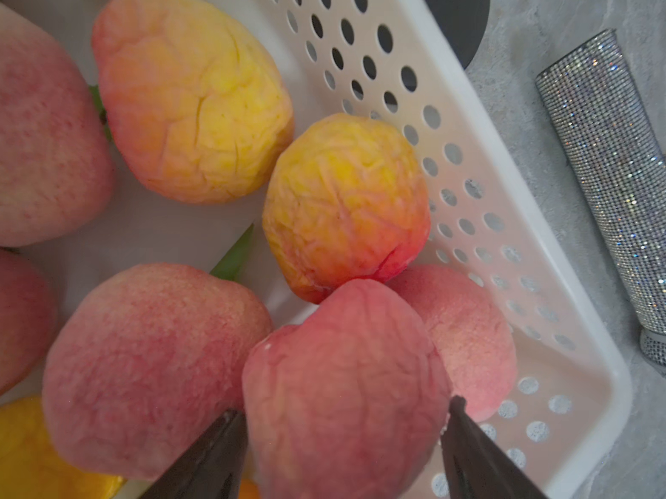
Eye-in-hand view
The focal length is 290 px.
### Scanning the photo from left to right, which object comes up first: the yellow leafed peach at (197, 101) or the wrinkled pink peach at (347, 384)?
the yellow leafed peach

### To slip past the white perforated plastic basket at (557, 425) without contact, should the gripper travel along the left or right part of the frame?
left

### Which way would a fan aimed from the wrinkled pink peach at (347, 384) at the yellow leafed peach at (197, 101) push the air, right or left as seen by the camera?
left

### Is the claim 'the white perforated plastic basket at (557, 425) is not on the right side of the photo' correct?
no

